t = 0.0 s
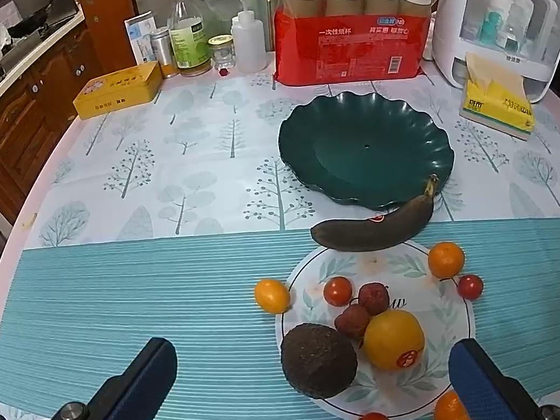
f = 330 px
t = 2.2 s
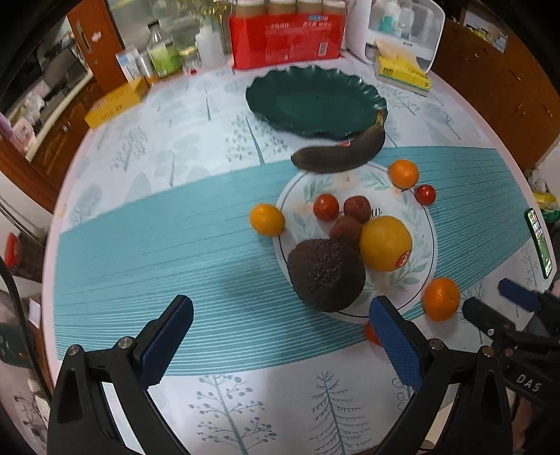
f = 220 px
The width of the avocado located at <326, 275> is 2.4 inches.
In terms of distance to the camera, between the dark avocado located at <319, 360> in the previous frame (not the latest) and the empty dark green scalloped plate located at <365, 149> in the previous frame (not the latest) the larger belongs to the empty dark green scalloped plate.
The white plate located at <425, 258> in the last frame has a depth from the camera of 8.2 inches.
